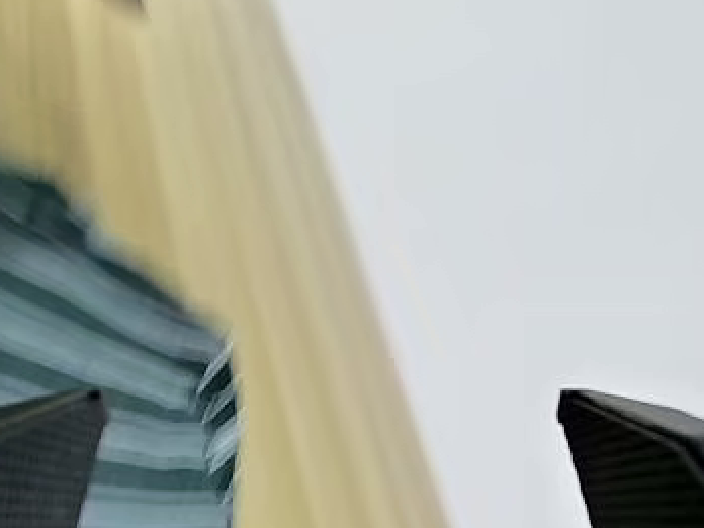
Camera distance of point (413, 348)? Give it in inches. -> roughly 27.3 in
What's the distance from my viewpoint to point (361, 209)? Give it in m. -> roughly 0.755 m
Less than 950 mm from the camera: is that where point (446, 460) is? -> yes
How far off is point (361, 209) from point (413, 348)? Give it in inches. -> roughly 7.1 in
